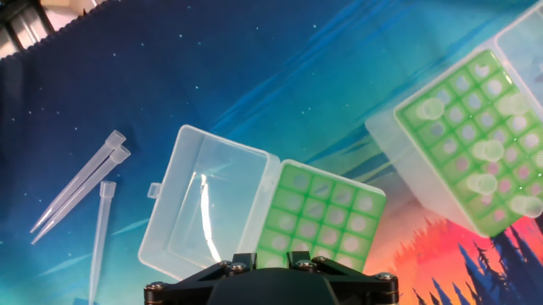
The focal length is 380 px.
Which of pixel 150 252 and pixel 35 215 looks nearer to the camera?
pixel 150 252

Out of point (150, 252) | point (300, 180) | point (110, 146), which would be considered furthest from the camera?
point (110, 146)

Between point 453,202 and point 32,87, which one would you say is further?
point 32,87

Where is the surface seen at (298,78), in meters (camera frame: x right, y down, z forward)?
(0.026, -0.088, 0.426)

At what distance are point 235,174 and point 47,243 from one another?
0.740 ft

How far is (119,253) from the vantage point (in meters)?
0.433

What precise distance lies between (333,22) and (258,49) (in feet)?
0.289

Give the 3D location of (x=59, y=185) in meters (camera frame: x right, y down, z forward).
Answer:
(-0.241, 0.031, 0.431)

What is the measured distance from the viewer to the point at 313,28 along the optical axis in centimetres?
42.4

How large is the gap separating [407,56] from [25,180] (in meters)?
0.448

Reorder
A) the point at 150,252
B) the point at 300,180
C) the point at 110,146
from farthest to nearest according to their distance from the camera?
the point at 110,146
the point at 150,252
the point at 300,180

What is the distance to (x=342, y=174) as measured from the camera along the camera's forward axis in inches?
16.90

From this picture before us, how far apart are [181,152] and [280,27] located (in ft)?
0.594

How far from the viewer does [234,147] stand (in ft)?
1.402

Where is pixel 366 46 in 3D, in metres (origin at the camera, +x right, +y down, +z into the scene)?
(0.101, -0.123, 0.424)

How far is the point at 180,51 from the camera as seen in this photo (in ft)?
1.396

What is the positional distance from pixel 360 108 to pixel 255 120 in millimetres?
117

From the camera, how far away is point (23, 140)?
429 millimetres

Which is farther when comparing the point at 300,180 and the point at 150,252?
the point at 150,252

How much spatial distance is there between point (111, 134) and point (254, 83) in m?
0.167

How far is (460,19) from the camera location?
421 millimetres

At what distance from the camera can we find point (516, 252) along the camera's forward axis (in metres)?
0.430

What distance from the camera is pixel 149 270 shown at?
1.421ft
